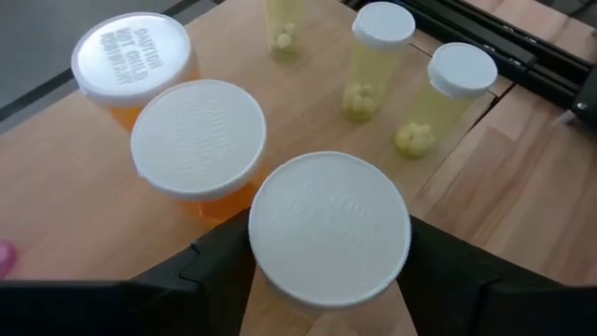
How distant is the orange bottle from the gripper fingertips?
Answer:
2.8cm.
